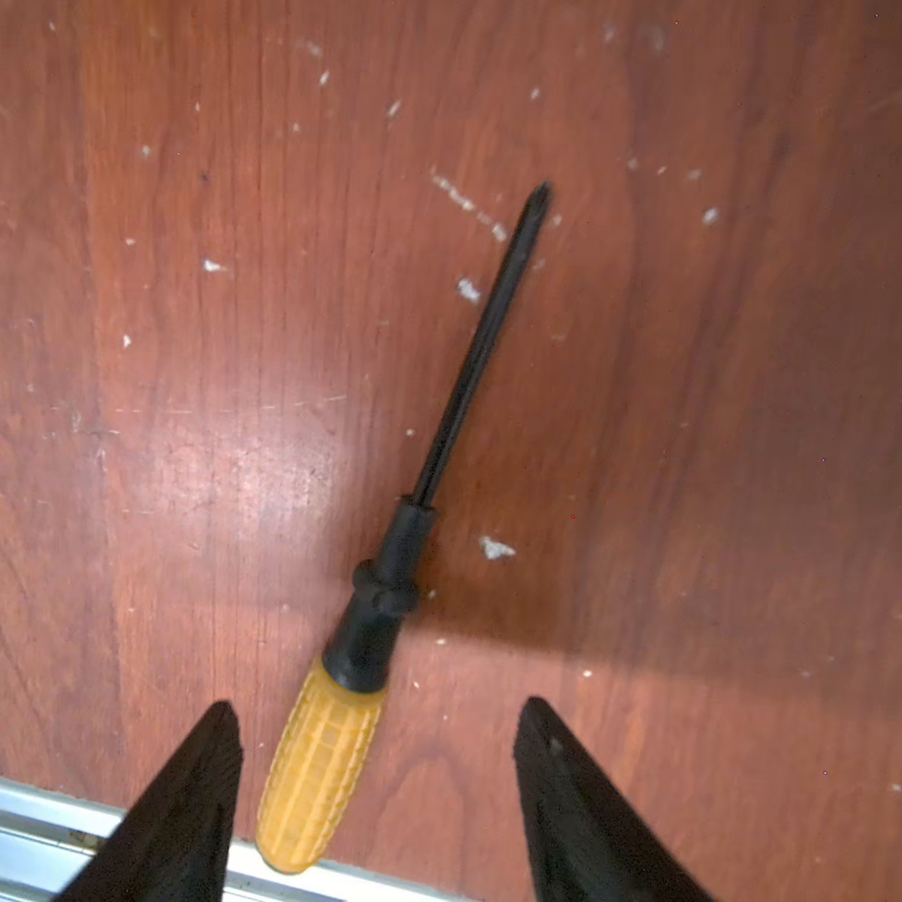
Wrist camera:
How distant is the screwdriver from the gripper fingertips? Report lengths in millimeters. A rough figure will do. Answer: 25
